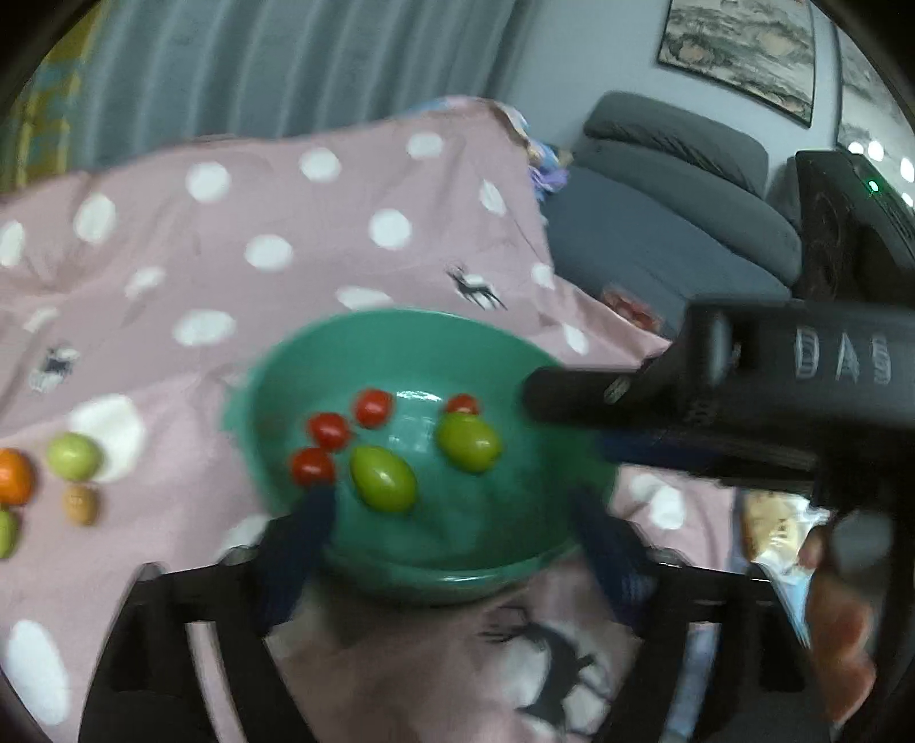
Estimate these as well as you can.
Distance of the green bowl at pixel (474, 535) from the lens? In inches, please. Looks like 8.1in.
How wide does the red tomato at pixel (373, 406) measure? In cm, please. Something like 2.7cm.
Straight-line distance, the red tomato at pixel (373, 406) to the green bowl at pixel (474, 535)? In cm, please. Estimated: 11.5cm.
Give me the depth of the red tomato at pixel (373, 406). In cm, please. The depth is 24.9cm.
